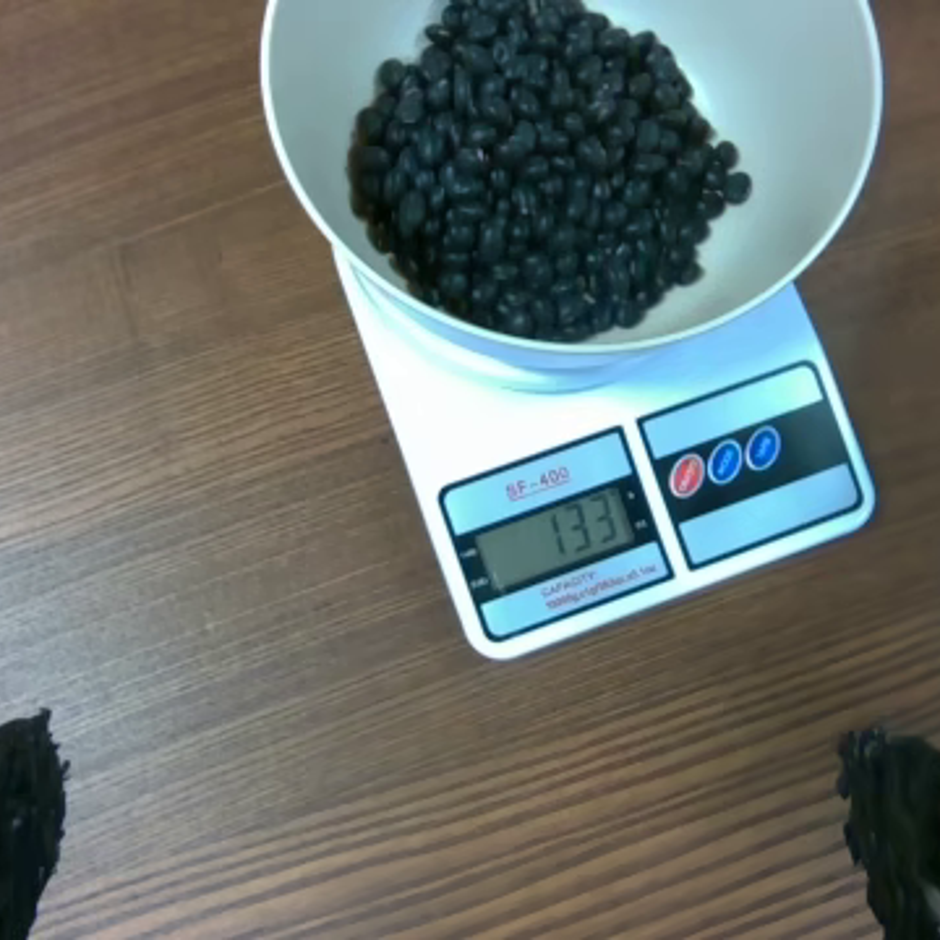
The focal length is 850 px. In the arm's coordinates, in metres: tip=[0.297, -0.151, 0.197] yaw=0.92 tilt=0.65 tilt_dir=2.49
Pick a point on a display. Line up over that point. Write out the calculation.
Display: pixel (528, 549)
Where the gripper would land: (467, 683)
Offset right in the picture ≈ 0.020 m
Offset up in the picture ≈ 0.045 m
Picture right, in the arm's axes = (cos(yaw), sin(yaw)) = (cos(0.92), sin(0.92)) = (0.606, 0.796)
Picture up, in the arm's axes = (-sin(yaw), cos(yaw)) = (-0.796, 0.606)
Move = offset right × picture right + offset up × picture up = 0.020 × (0.606, 0.796) + 0.045 × (-0.796, 0.606) = (-0.024, 0.043) m
Goal = tip + move = (0.297, -0.151) + (-0.024, 0.043) = (0.273, -0.108) m
Distance to move = √((-0.024)² + 0.043²) = 0.049 m
Lined up already (within 0.02 m)? 0.049 ≥ 0.02, so no
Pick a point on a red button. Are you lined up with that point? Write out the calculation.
Red button: pixel (690, 468)
Where the gripper would land: (467, 683)
Offset right in the picture ≈ 0.076 m
Offset up in the picture ≈ 0.074 m
Picture right, in the arm's axes = (cos(yaw), sin(yaw)) = (cos(0.92), sin(0.92)) = (0.606, 0.796)
Picture up, in the arm's axes = (-sin(yaw), cos(yaw)) = (-0.796, 0.606)
Move = offset right × picture right + offset up × picture up = 0.076 × (0.606, 0.796) + 0.074 × (-0.796, 0.606) = (-0.013, 0.105) m
Goal = tip + move = (0.297, -0.151) + (-0.013, 0.105) = (0.284, -0.046) m
Distance to move = √((-0.013)² + 0.105²) = 0.106 m
Lined up (within 0.02 m)? 0.106 ≥ 0.02, so no
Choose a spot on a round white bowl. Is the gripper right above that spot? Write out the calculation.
Round white bowl: pixel (776, 56)
Where the gripper would land: (467, 683)
Offset right in the picture ≈ 0.095 m
Offset up in the picture ≈ 0.195 m
Picture right, in the arm's axes = (cos(yaw), sin(yaw)) = (cos(0.92), sin(0.92)) = (0.606, 0.796)
Picture up, in the arm's axes = (-sin(yaw), cos(yaw)) = (-0.796, 0.606)
Move = offset right × picture right + offset up × picture up = 0.095 × (0.606, 0.796) + 0.195 × (-0.796, 0.606) = (-0.098, 0.194) m
Goal = tip + move = (0.297, -0.151) + (-0.098, 0.194) = (0.199, 0.043) m
Distance to move = √((-0.098)² + 0.194²) = 0.217 m
Lined up (within 0.02 m)? 0.217 ≥ 0.02, so no
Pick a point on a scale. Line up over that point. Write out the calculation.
Scale: pixel (620, 484)
Where the gripper would land: (467, 683)
Offset right in the picture ≈ 0.051 m
Offset up in the picture ≈ 0.068 m
Picture right, in the arm's axes = (cos(yaw), sin(yaw)) = (cos(0.92), sin(0.92)) = (0.606, 0.796)
Picture up, in the arm's axes = (-sin(yaw), cos(yaw)) = (-0.796, 0.606)
Move = offset right × picture right + offset up × picture up = 0.051 × (0.606, 0.796) + 0.068 × (-0.796, 0.606) = (-0.023, 0.082) m
Goal = tip + move = (0.297, -0.151) + (-0.023, 0.082) = (0.274, -0.069) m
Distance to move = √((-0.023)² + 0.082²) = 0.085 m
Lined up already (within 0.02 m)? 0.085 ≥ 0.02, so no
